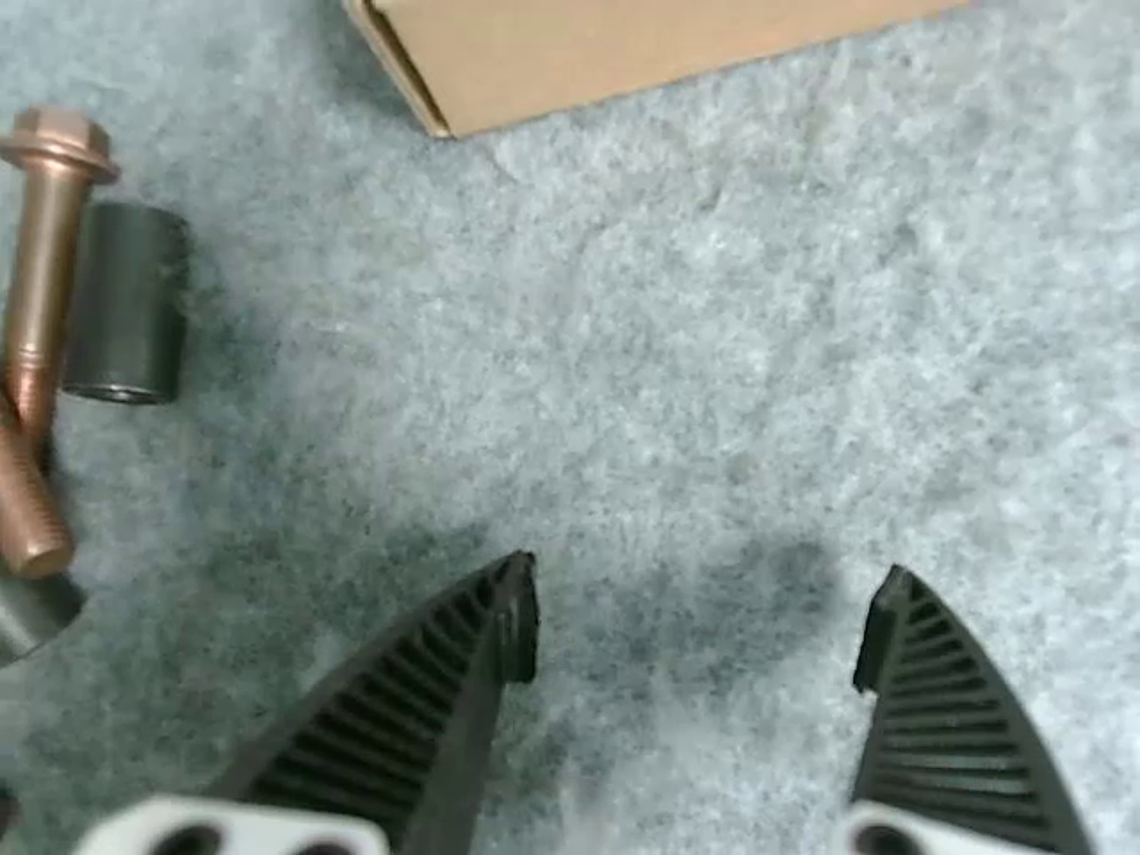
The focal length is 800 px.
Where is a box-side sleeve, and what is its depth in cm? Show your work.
Position in the image: (127, 301)
Edges: (117, 400), (142, 206)
Size in pixels = sqrt((142 - 117)**2 + (400 - 206)**2) = 196 px
True size ~ 3.5 cm
Distance = focal length * true size / size in pixels = 800 * 3.5 / 196 = 14.3 cm
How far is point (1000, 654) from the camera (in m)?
0.13
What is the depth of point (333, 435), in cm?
14.6
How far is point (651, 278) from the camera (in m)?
0.14
